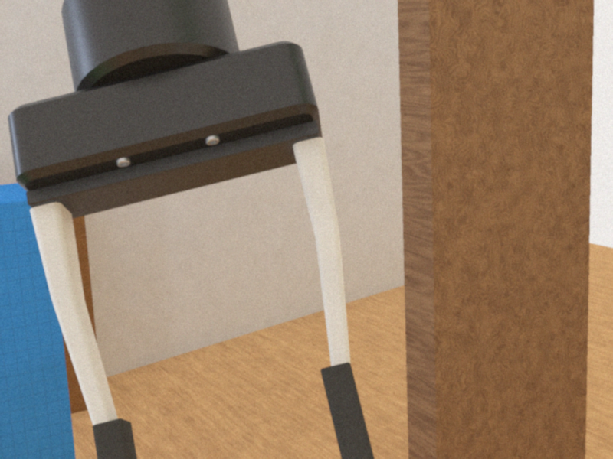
The distance between the lens and the spot at [471, 79] is 2.03 metres.
The range from the camera to the spot at [79, 336] is 0.32 metres.
Along the camera's viewing axis, the spot at [307, 396] is 3.22 metres out.
The spot at [143, 408] appears at a camera distance of 3.17 metres.
